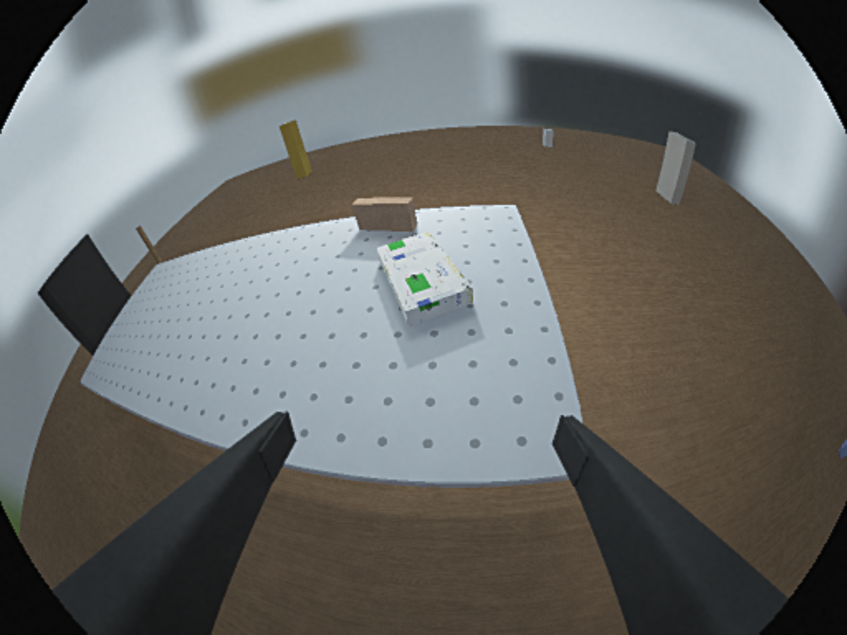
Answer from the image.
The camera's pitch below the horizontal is 48°.
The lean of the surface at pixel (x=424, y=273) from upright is 90°.
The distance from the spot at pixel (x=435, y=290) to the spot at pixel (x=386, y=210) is 25cm.
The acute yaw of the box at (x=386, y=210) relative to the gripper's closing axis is 18°.
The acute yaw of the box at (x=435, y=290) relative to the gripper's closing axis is 69°.
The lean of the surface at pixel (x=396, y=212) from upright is 3°.
